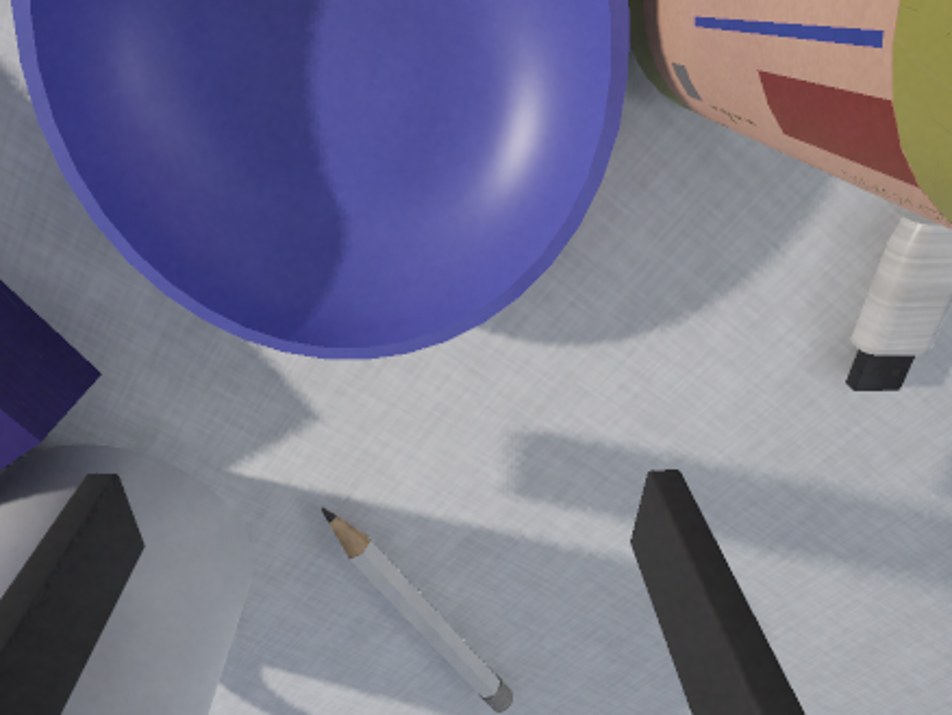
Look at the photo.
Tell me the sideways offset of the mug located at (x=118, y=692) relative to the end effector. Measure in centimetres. 6 centimeters to the left
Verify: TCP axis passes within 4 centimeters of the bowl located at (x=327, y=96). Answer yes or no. no
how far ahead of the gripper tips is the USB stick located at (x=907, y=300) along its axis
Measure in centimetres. about 3 centimeters
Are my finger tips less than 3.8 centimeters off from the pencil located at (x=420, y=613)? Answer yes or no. no
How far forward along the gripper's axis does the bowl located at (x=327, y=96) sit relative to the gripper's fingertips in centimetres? about 4 centimeters
